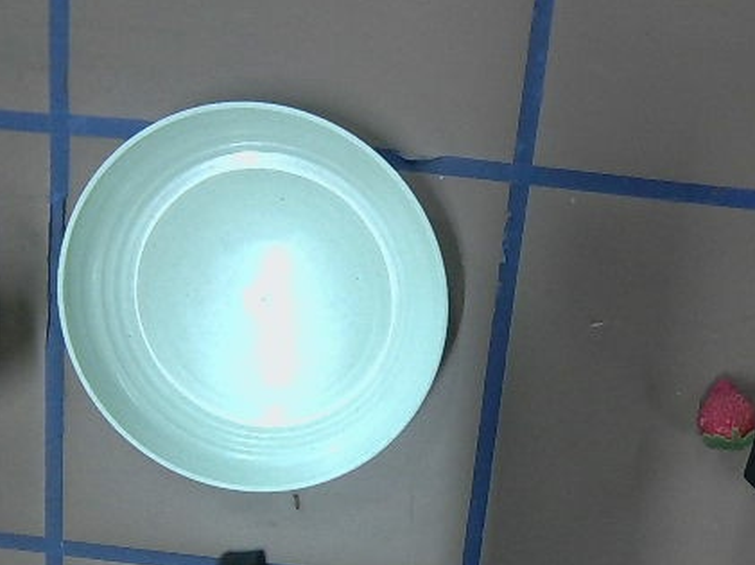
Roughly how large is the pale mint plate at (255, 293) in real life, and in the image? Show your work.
Physical size ≈ 19.8 cm
Opposite edges: (112, 156), (393, 438)
Size in the image = sqrt((393 - 112)^2 + (438 - 156)^2) = 398 px
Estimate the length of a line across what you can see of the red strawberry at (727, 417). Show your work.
Physical size ≈ 3.3 cm
Opposite edges: (713, 447), (741, 391)
Size in the image = sqrt((741 - 713)^2 + (447 - 391)^2) = 63 px
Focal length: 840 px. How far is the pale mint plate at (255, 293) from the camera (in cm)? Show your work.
Depth = focal length * physical size / size in the image = 840 * 19.8 / 398 = 41.8 cm
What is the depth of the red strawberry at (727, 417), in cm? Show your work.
Depth = focal length * physical size / size in the image = 840 * 3.3 / 63 = 44.0 cm
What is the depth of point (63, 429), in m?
0.467
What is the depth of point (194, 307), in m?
0.443
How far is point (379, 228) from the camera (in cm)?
43.0
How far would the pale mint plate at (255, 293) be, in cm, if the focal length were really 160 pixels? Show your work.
Depth = focal length * physical size / size in the image = 160 * 19.8 / 398 = 8.0 cm
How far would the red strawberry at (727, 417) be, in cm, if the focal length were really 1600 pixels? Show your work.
Depth = focal length * physical size / size in the image = 1600 * 3.3 / 63 = 83.8 cm
